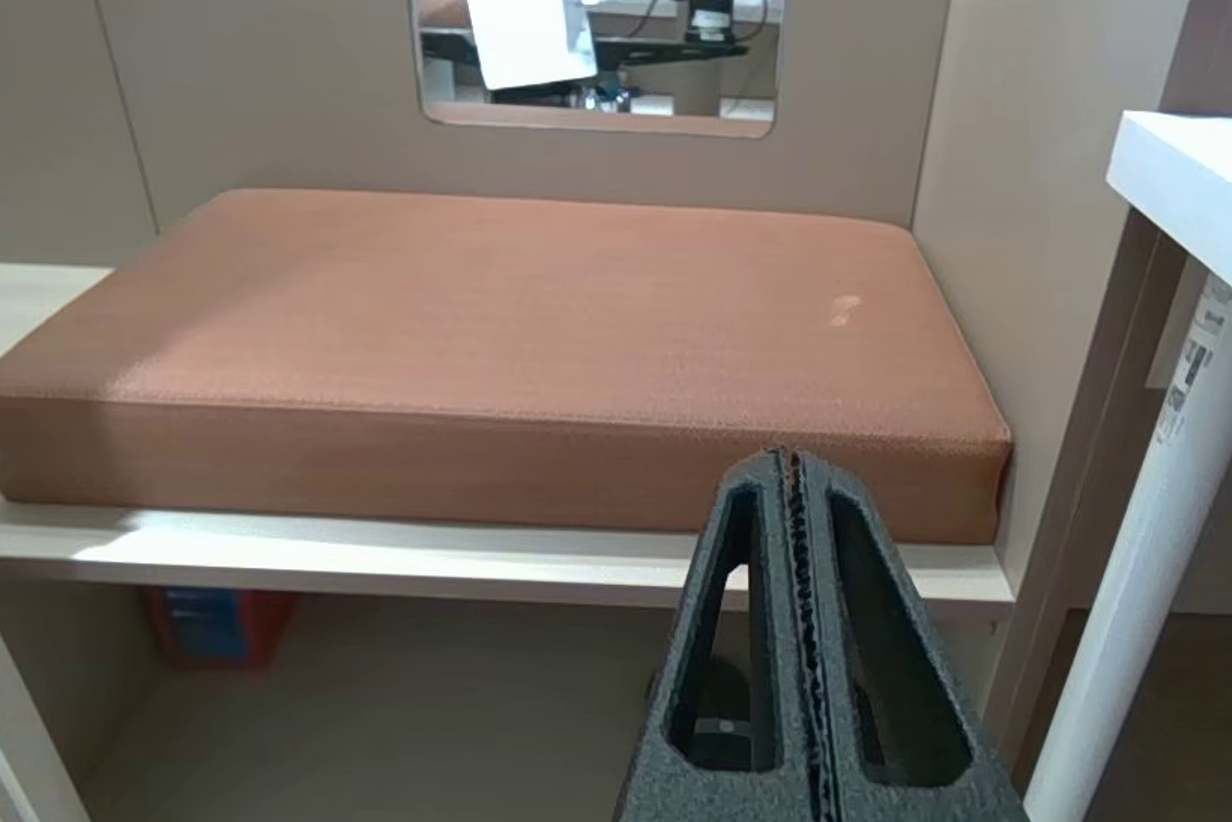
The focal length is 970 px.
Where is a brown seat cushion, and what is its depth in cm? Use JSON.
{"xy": [510, 334], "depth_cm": 67.9}
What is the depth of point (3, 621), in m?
0.735
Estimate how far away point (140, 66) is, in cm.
86.5
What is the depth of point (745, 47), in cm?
90.5
